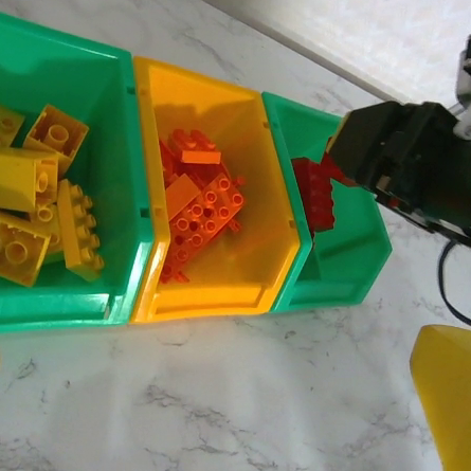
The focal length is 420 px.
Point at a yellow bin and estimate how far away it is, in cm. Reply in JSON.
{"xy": [239, 127], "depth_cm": 35.8}
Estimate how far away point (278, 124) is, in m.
0.350
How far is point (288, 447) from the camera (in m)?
0.329
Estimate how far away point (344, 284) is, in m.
0.375
